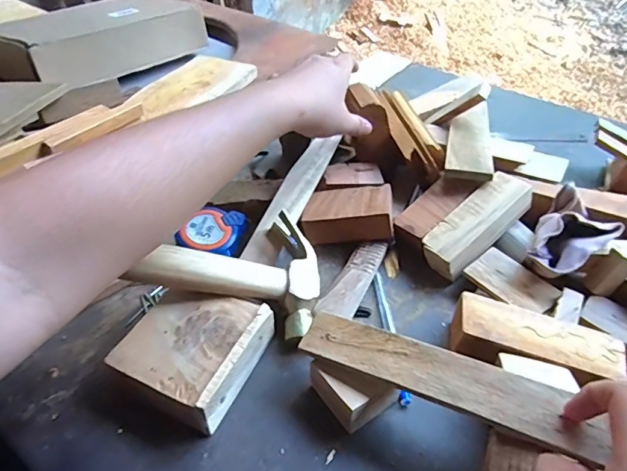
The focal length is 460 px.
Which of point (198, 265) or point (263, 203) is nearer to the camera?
point (198, 265)

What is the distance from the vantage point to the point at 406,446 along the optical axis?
33.6cm

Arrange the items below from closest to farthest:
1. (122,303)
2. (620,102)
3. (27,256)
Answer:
(27,256) → (122,303) → (620,102)

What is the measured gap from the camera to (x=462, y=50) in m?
2.219

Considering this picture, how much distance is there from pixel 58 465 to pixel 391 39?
2.109 m

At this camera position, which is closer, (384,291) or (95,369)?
(95,369)

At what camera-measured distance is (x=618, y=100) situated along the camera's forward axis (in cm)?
209.3

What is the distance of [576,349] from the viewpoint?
1.143ft

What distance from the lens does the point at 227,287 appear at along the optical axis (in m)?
0.385

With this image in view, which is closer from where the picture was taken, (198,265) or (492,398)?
(492,398)

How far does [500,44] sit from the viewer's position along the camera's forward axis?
7.684 ft

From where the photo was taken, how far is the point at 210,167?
327mm

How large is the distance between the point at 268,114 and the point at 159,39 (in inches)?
19.72

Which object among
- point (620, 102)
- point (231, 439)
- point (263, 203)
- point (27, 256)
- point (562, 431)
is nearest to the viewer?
point (27, 256)

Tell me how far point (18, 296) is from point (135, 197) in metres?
0.080

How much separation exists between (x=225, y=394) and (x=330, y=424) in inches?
3.21

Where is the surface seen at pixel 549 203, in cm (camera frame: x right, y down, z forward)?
(23.7, -3.2, 46.2)

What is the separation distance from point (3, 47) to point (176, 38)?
27.4 cm

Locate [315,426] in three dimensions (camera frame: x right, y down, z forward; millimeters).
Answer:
(2, 144, 346)

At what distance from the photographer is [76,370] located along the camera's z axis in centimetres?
37.8

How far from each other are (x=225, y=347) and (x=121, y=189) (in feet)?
0.480

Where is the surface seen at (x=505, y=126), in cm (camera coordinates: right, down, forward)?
(28.4, -16.1, 67.6)

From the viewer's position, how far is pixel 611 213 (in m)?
0.441
